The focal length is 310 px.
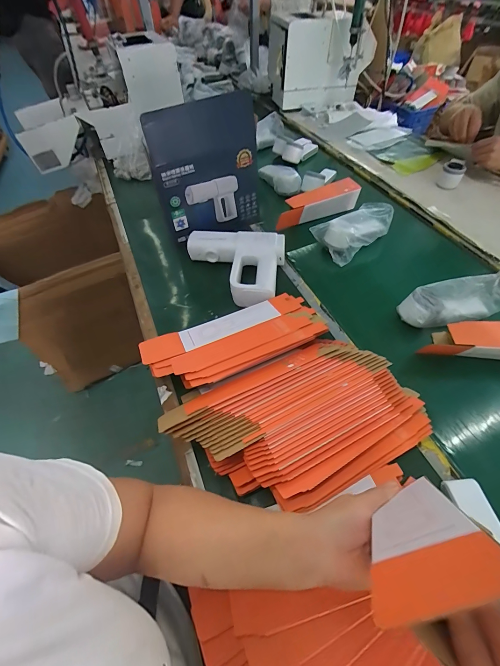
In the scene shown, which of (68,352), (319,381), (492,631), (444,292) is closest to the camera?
(492,631)

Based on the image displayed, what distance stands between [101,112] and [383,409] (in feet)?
3.770

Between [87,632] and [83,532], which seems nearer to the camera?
[87,632]

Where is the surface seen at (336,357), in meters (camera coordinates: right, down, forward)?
(0.129, 0.036, 0.467)

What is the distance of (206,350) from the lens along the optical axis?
1.671 feet

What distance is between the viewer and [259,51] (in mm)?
1422

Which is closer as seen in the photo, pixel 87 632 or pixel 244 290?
pixel 87 632

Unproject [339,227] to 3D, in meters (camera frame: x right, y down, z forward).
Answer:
(0.203, -0.239, 0.714)

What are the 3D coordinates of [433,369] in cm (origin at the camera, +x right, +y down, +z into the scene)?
(31.9, 6.4, 54.6)

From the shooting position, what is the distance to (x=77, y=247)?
121.5 cm

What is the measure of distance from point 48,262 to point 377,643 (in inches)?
53.47

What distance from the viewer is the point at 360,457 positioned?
0.411m

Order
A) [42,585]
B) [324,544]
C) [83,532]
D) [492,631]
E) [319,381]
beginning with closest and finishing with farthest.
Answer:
[492,631] < [42,585] < [83,532] < [324,544] < [319,381]

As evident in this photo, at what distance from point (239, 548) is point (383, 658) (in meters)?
0.169

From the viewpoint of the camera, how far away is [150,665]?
0.209 metres

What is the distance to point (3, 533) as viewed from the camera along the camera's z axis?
0.184 m

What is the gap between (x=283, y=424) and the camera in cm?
41.2

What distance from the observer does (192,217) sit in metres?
0.725

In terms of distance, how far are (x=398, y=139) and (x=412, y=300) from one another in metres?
0.868

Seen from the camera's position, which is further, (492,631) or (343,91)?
(343,91)

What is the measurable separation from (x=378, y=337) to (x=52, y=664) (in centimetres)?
63.8

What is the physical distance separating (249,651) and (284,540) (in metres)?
0.129

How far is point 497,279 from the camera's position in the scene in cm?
54.7
